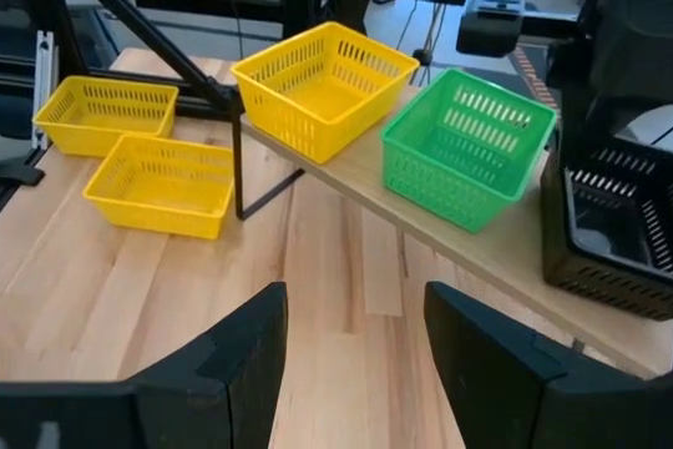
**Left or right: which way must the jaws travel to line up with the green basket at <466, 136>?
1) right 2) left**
1

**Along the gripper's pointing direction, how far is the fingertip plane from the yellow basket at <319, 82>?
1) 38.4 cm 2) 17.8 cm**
1

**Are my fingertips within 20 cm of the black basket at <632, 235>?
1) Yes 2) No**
2

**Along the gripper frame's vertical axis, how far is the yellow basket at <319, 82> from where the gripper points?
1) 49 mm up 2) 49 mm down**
1

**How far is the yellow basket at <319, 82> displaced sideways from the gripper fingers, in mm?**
14 mm to the left

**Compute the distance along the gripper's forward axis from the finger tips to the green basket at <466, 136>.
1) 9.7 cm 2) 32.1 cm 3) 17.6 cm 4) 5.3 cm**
2

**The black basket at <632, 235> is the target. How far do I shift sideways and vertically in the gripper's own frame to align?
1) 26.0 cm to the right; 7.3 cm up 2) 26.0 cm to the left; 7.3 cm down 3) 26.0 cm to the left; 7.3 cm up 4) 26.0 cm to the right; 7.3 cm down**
4

